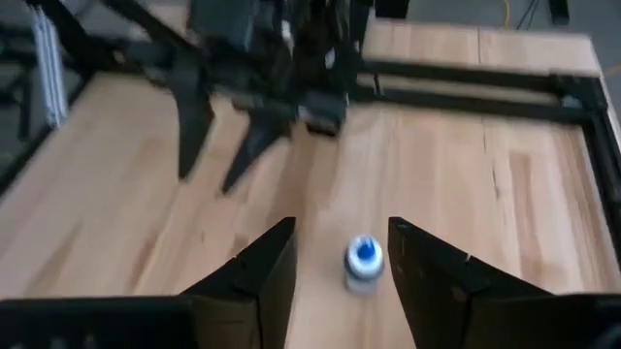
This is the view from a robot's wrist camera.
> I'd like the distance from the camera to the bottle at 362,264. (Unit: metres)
The bottle at 362,264 sits 0.243 m from the camera.
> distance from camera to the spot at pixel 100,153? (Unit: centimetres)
The spot at pixel 100,153 lies at roughly 43.1 cm from the camera.
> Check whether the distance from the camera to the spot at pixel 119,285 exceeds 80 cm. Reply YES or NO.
NO.
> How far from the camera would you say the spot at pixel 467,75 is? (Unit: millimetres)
The distance between the lens and the spot at pixel 467,75 is 445 mm.
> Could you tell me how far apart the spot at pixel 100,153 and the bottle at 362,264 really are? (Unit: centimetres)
The spot at pixel 100,153 and the bottle at 362,264 sit about 39.6 cm from each other.
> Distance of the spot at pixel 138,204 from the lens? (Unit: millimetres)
In camera coordinates, the spot at pixel 138,204 has a depth of 389 mm.
